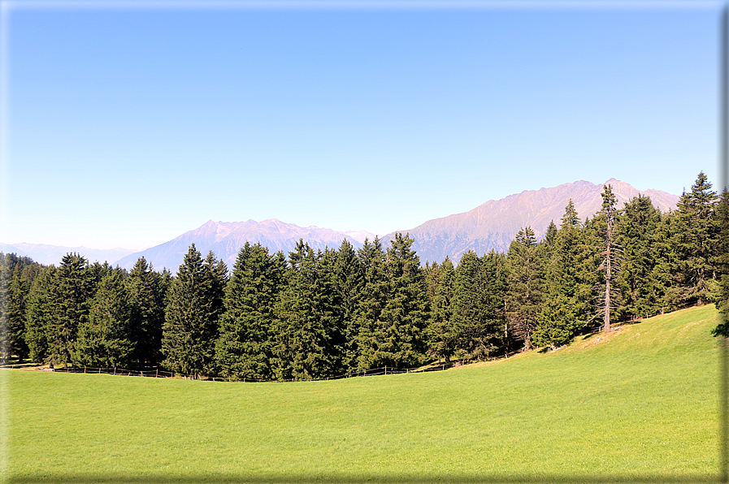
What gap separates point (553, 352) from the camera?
170 feet

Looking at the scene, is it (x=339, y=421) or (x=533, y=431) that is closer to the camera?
(x=533, y=431)

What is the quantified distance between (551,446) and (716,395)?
12.1 m

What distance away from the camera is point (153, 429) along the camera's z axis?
2775 cm

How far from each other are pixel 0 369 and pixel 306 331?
139 feet

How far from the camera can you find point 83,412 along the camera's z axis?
32.8 metres

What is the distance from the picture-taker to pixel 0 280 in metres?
65.1

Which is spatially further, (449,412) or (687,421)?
(449,412)

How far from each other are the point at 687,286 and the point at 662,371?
31197 mm

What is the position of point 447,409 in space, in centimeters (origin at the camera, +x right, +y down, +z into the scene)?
(663, 1341, 2958)

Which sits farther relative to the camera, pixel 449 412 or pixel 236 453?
pixel 449 412

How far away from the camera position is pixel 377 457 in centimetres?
1984

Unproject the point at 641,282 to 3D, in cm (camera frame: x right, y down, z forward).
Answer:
(4227, 614, 5644)

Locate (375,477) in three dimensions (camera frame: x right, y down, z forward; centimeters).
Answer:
(52, 1084, 1705)

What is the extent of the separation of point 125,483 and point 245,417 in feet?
44.5

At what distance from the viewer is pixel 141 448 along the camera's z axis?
23.5 metres

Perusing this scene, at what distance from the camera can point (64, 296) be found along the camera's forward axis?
5962 cm

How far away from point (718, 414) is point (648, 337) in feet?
90.7

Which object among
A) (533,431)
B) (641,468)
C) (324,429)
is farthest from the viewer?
(324,429)

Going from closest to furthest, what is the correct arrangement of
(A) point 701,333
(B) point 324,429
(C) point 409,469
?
(C) point 409,469
(B) point 324,429
(A) point 701,333

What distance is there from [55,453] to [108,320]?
37951 mm

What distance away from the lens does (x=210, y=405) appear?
115ft

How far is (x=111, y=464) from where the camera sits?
20.7m
